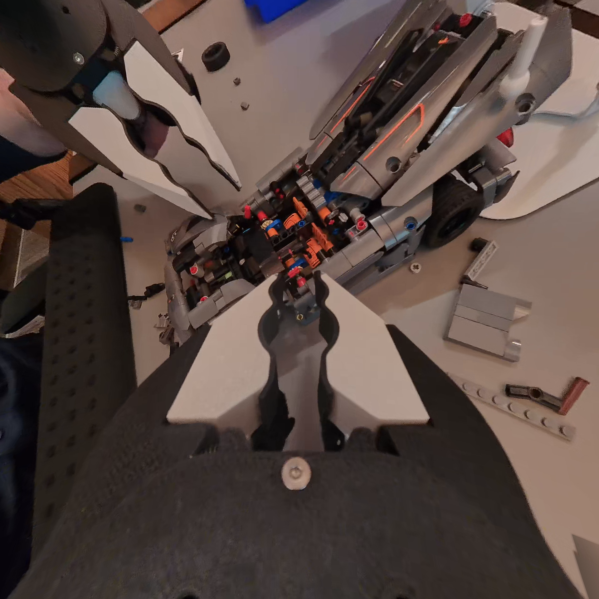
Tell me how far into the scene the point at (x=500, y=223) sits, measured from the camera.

19 cm

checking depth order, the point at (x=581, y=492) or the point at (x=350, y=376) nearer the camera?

the point at (x=350, y=376)

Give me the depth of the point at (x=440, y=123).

14 cm

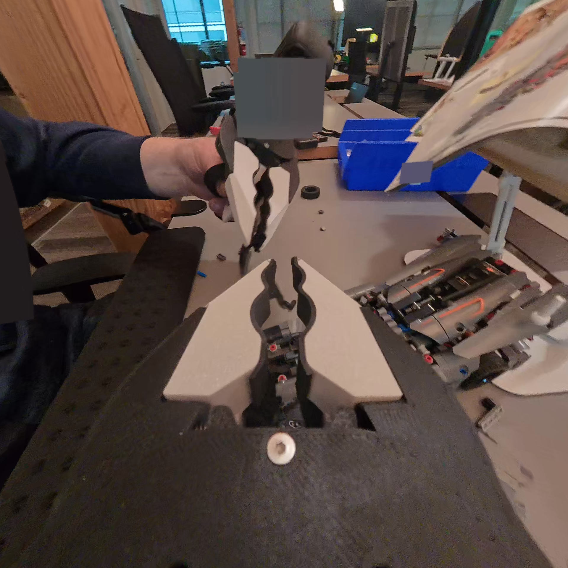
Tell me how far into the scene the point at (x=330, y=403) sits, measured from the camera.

7 cm

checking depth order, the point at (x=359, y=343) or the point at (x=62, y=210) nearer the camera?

the point at (x=359, y=343)

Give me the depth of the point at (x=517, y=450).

20 cm

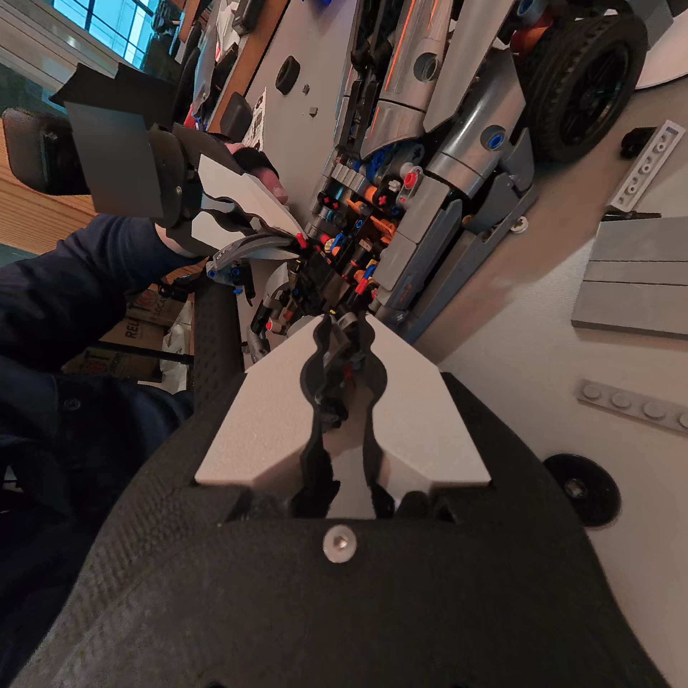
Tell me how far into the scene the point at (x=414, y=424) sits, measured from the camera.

8 cm

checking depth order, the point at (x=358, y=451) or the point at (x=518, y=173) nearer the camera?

the point at (x=518, y=173)

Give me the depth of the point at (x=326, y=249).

19 cm

